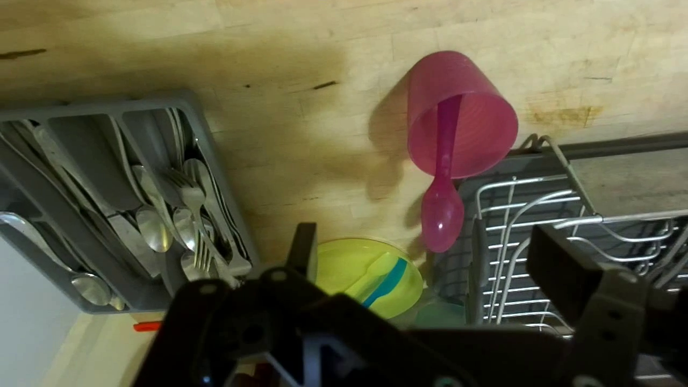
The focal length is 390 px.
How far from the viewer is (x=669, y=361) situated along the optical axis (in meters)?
0.11

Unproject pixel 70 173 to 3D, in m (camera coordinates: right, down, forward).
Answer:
(-0.252, -0.020, 0.361)

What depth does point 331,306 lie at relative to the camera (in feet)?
0.31

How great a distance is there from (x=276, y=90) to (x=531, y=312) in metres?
0.42

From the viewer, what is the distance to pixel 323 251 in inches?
19.55

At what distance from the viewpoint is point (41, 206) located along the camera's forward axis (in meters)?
0.38

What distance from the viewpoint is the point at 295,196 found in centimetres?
43.7

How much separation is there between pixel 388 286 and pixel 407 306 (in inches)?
2.13

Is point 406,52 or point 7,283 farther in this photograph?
point 7,283

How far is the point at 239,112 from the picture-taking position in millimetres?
359

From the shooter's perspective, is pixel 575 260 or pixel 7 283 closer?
pixel 575 260

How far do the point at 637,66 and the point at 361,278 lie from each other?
37.5 cm

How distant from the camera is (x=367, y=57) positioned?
323mm

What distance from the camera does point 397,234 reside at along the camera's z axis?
0.48 metres

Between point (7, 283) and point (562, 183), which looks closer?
point (562, 183)

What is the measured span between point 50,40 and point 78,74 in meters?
0.03

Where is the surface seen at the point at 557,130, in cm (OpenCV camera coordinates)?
(20.0, -6.1, 37.5)
